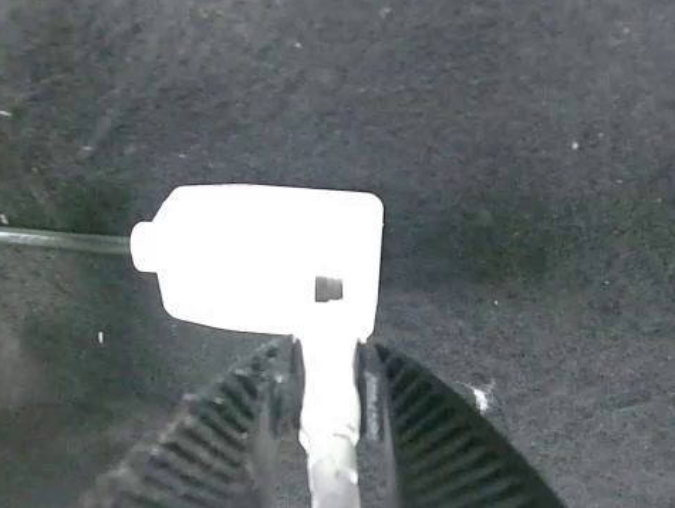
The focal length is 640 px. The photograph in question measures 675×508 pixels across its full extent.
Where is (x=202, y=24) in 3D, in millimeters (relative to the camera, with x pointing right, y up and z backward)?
(-26, 44, -128)

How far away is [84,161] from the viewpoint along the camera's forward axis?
0.147 metres

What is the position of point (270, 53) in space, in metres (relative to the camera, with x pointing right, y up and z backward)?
(-0.013, 0.040, -0.130)

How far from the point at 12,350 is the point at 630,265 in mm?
164

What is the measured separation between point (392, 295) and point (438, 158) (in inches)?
1.51

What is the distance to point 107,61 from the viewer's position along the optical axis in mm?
134

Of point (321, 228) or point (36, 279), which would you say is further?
point (36, 279)

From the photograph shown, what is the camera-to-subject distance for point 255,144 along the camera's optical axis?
0.141 metres

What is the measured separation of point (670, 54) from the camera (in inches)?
4.86

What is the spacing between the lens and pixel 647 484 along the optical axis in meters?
0.190

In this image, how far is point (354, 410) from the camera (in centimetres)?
12.1

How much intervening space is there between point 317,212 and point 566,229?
0.058 m

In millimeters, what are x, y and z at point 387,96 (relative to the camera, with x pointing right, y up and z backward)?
(10, 32, -132)

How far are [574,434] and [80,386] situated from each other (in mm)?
142

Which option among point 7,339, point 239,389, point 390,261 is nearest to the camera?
point 239,389

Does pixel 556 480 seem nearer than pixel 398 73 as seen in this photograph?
No

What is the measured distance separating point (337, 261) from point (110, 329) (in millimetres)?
77

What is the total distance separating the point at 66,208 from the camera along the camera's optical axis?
0.508 ft

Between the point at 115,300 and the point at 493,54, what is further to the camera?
the point at 115,300

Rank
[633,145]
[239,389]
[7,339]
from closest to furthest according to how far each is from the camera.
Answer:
[239,389] < [633,145] < [7,339]

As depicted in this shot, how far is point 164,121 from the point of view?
14.0cm

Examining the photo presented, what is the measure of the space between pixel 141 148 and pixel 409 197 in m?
0.060

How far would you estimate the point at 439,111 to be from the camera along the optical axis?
0.438 ft
